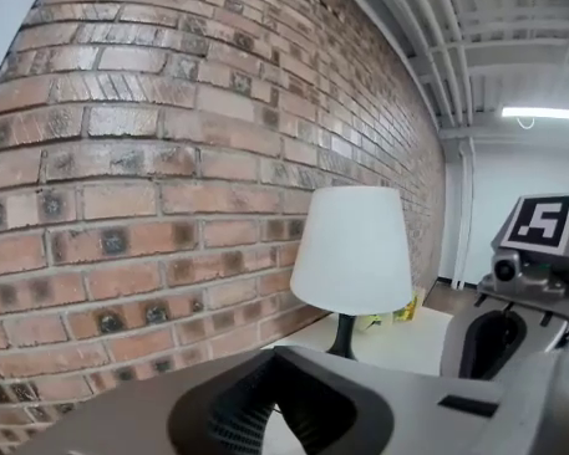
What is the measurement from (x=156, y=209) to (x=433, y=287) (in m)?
3.636

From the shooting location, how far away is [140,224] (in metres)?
0.235

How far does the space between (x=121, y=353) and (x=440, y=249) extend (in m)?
3.804

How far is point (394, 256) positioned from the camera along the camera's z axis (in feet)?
0.770

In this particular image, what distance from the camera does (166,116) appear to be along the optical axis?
250 mm

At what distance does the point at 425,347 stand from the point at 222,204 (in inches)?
22.91

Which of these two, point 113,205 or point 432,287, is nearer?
point 113,205

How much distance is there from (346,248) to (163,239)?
0.269m

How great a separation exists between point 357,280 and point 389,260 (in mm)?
51

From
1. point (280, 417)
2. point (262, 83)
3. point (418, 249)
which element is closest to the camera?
point (280, 417)

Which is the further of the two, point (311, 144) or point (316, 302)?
point (311, 144)

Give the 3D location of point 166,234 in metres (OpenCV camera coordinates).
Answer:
(-0.184, 0.006, 0.262)

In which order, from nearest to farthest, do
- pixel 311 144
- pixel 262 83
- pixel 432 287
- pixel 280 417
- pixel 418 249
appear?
pixel 280 417 → pixel 262 83 → pixel 311 144 → pixel 418 249 → pixel 432 287

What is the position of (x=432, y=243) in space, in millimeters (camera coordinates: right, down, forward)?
(1763, 134, 1949)

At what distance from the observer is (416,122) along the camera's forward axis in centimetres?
126.1

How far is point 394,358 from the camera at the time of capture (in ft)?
1.110

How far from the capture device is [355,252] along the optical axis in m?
0.234

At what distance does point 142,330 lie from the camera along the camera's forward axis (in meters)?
0.229

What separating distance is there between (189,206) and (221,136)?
13.9 centimetres

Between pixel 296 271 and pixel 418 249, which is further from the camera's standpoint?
pixel 418 249

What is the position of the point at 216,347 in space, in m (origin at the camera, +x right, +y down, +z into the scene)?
(-0.137, 0.243, 0.318)

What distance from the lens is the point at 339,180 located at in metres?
0.552

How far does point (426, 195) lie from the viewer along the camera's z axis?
147.7 cm
